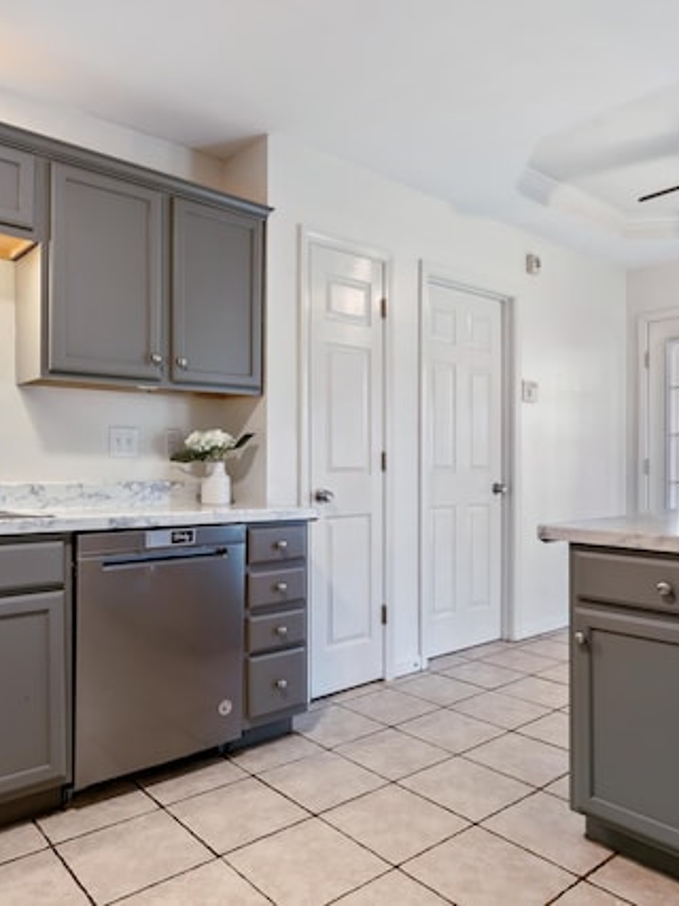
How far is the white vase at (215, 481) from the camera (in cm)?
285.5
